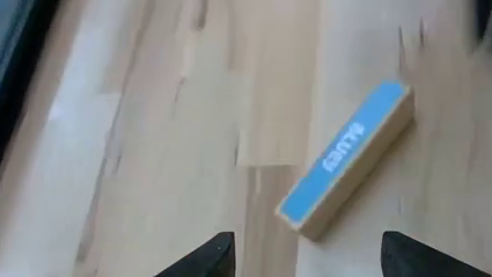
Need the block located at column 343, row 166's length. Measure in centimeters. about 7.6 centimeters
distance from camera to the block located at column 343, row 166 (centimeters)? about 15.5 centimeters
